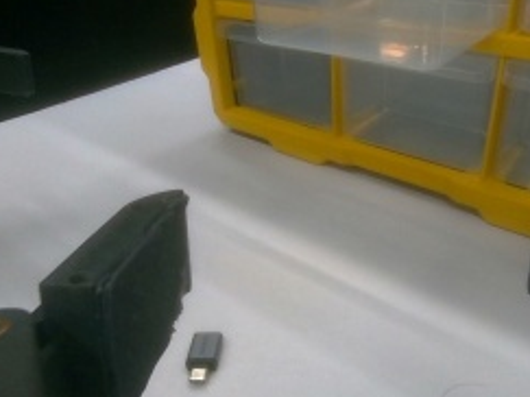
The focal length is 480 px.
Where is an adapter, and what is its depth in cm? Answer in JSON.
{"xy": [203, 356], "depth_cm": 22.1}
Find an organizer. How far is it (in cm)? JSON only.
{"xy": [509, 203], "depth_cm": 29.8}
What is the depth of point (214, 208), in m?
0.343
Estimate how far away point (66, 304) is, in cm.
6.3
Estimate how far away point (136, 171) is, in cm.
39.7
